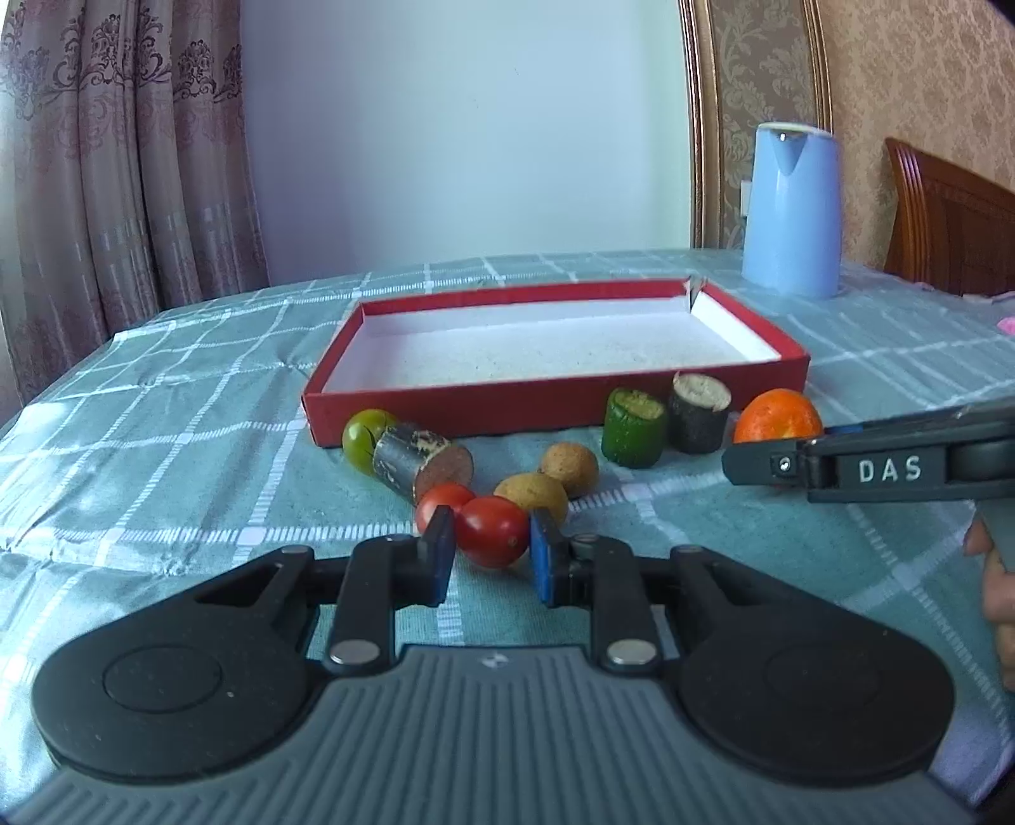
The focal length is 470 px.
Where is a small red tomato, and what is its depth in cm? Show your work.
Position in the image: (491, 525)
Edges: (492, 496), (492, 567)
Apparent span = 567 - 496 = 71 px
Actual span ≈ 2.3 cm
Depth = focal length * actual span / apparent span = 470 * 2.3 / 71 = 15.2 cm
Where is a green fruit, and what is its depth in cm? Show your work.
Position in the image: (368, 425)
Edges: (352, 465), (378, 409)
Apparent span = sqrt((378 - 352)^2 + (465 - 409)^2) = 62 px
Actual span ≈ 3.1 cm
Depth = focal length * actual span / apparent span = 470 * 3.1 / 62 = 23.5 cm
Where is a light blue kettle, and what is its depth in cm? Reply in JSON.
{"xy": [794, 213], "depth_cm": 47.8}
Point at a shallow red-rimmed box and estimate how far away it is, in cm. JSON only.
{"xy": [512, 359], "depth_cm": 34.7}
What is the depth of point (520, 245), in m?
1.201
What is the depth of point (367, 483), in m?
0.227
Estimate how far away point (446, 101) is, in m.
1.038
